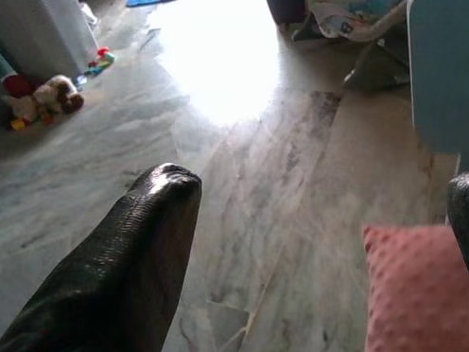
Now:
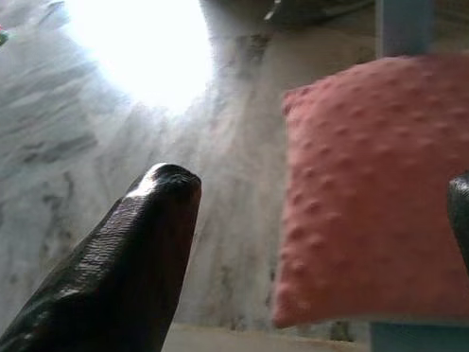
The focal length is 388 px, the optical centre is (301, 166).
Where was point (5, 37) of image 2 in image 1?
[112, 59]
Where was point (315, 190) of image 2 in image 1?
[393, 347]
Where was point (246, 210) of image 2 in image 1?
[307, 270]
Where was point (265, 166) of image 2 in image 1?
[327, 230]
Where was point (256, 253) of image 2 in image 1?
[313, 312]
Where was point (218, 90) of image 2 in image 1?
[292, 145]
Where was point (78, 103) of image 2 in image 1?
[171, 137]
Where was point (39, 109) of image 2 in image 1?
[137, 137]
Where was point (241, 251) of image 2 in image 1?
[300, 308]
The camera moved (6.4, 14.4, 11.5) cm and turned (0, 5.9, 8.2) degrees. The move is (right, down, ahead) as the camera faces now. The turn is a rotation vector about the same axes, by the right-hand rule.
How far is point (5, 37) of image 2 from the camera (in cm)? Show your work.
Same point in image 1: (112, 59)
Lens distortion: small
With the camera's turn undone = (112, 59) rotated by (0, -5.9, -8.2) degrees = (45, 85)
Shift in y = 85 − 37 = 48 px
Pixels from centre = 85 − 166 = -81 px
Depth = (focal length × move down − pixels from centre × move ahead) ÷ shift = (388 × 14.4 − (-81) × 11.5) ÷ 48 = (5587.2 − (-931.5)) ÷ 48 = 6518.7 ÷ 48 = 135.8 cm
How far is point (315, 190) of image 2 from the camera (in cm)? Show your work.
Same point in image 1: (393, 347)
Lens distortion: small
With the camera's turn undone = (393, 347) rotated by (0, -5.9, -8.2) degrees = (376, 331)
Shift in y = 331 − 190 = 141 px
Pixels from centre = 331 − 166 = 165 px
Depth = (focal length × move down − pixels from centre × move ahead) ÷ shift = (388 × 14.4 − 165 × 11.5) ÷ 141 = (5587.2 − 1897.5) ÷ 141 = 3689.7 ÷ 141 = 26.2 cm
